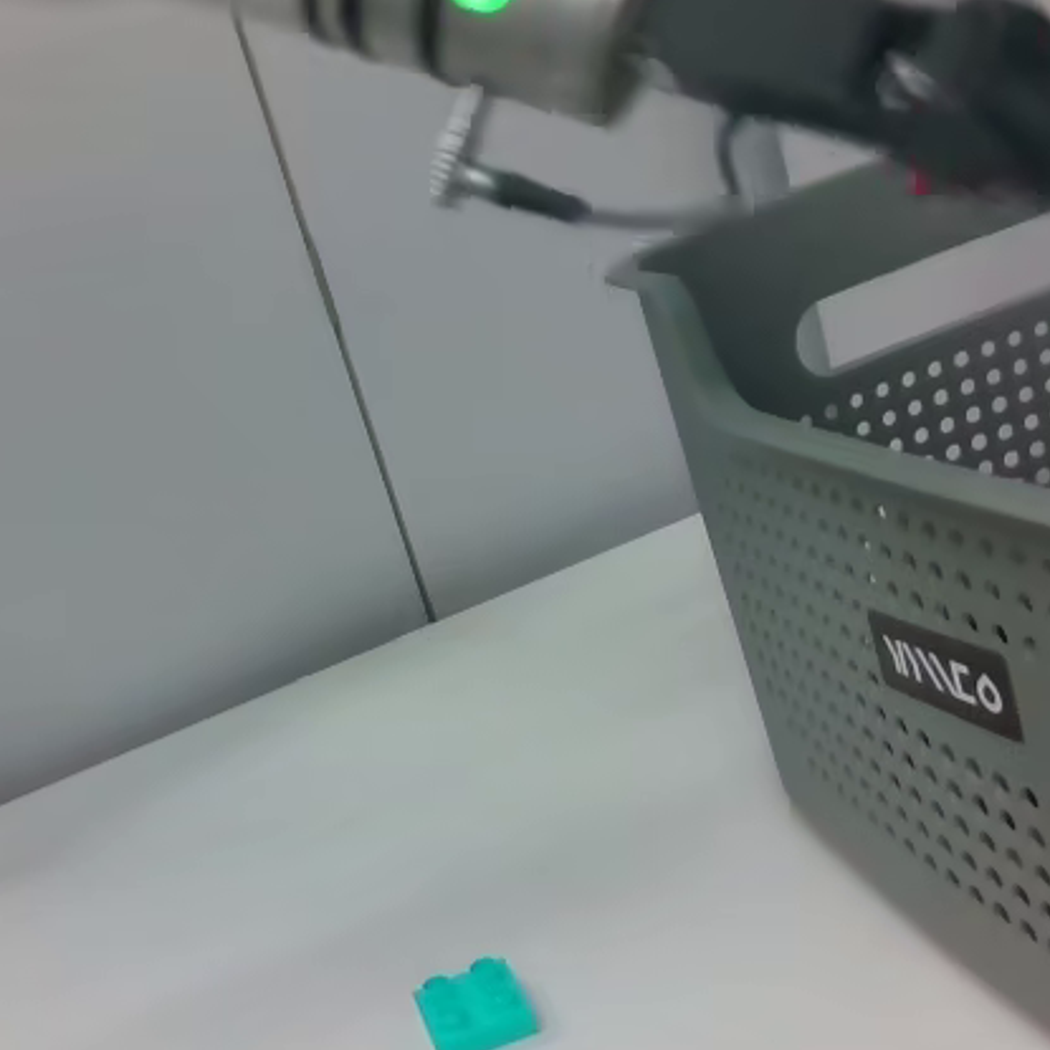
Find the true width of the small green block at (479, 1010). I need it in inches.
1.2 in

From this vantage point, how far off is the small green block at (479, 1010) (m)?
0.476 m

